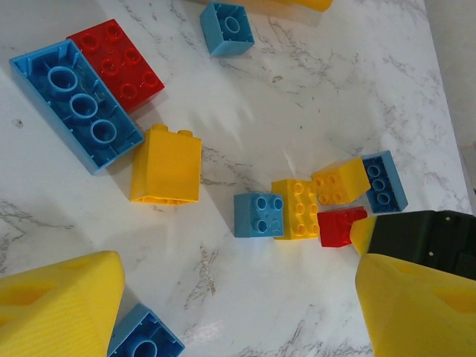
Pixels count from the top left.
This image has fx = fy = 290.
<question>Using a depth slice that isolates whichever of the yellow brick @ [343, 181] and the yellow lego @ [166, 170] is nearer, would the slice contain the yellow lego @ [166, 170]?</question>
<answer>Yes.</answer>
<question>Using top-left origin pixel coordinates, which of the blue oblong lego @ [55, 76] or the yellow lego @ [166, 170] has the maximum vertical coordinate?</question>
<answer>The yellow lego.</answer>
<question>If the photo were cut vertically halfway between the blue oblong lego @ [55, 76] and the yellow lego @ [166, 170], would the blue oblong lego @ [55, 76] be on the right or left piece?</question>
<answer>Left.</answer>
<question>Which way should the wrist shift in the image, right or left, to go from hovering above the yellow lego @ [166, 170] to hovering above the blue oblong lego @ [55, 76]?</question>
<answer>Left.</answer>
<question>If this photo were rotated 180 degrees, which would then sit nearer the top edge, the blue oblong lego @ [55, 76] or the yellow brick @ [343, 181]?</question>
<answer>The yellow brick.</answer>
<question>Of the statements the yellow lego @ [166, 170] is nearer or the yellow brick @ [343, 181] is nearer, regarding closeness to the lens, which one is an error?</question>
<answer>The yellow brick is nearer.</answer>
